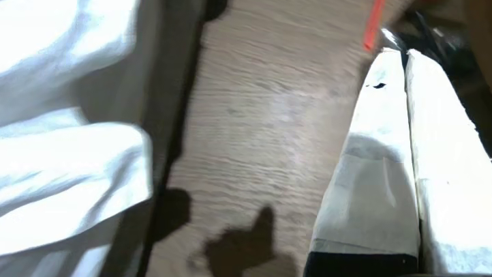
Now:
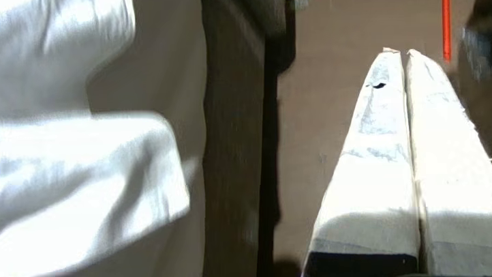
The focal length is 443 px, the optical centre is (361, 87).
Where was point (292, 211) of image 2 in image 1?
[194, 150]
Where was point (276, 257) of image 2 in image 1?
[169, 188]
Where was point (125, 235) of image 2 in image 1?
[97, 220]
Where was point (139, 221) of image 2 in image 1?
[110, 209]
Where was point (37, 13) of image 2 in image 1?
[61, 47]
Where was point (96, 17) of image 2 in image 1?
[101, 43]
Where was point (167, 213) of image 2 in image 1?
[131, 203]
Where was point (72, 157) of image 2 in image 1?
[77, 164]
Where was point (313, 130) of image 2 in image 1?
[230, 82]
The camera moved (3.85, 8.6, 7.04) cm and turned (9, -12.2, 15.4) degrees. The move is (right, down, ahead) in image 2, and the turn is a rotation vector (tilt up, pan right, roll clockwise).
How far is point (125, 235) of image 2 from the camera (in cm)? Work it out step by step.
Match in image 1: (97, 220)
Lens distortion: small
Corrected for the turn = (97, 220) rotated by (-9, 12.2, -15.4) degrees = (249, 337)
Parallax in x = 249 - 125 = 124 px
Pixels from centre = 249 - 361 = -112 px
Depth = (focal length × move right - pixels from centre × move ahead) / parallax = (443 × 3.85 - (-112) × 7.04) / 124 = (1705.55 - (-788.48)) / 124 = 2494.03 / 124 = 20.1 cm
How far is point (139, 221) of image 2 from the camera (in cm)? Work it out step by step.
Match in image 1: (110, 209)
Lens distortion: small
Corrected for the turn = (110, 209) rotated by (-9, 12.2, -15.4) degrees = (258, 324)
Parallax in x = 258 - 139 = 119 px
Pixels from centre = 258 - 361 = -103 px
Depth = (focal length × move right - pixels from centre × move ahead) / parallax = (443 × 3.85 - (-103) × 7.04) / 119 = (1705.55 - (-725.12)) / 119 = 2430.67 / 119 = 20.4 cm
